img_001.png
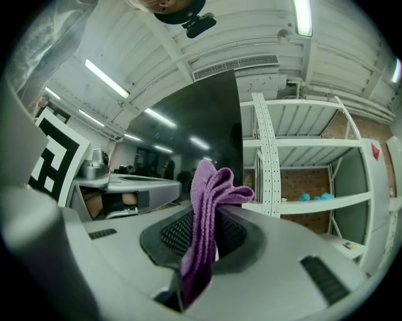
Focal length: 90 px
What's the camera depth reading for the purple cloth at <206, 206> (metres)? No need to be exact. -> Approximately 0.09m.
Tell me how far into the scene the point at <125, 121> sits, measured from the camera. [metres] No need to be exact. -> I'd estimate 2.65m.
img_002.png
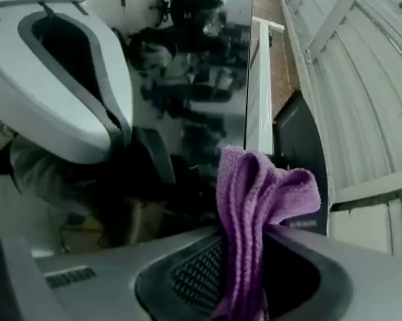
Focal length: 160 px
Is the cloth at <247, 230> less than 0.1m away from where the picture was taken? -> yep
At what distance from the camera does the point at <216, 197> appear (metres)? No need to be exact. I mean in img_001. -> 0.09m, roughly.
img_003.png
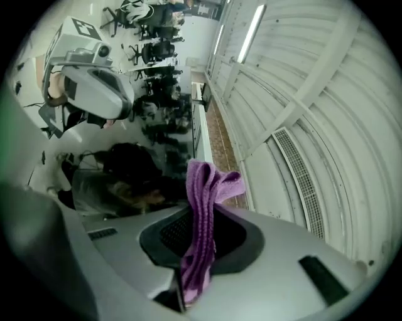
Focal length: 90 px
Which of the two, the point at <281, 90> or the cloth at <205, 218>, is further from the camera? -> The point at <281, 90> is further.
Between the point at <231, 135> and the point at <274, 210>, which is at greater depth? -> The point at <231, 135>, by depth.
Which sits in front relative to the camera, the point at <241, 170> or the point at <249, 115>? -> The point at <241, 170>, by the look of it.
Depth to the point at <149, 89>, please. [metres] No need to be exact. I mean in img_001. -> Around 1.61m.
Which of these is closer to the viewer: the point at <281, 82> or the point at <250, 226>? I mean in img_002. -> It looks like the point at <250, 226> is nearer.
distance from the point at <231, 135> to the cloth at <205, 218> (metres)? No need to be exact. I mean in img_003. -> About 1.81m apart.
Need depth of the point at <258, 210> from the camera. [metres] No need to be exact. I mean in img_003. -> 0.94m or so.
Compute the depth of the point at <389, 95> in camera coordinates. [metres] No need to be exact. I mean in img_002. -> I'd estimate 0.64m.
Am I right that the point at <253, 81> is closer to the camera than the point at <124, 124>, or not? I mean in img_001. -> yep
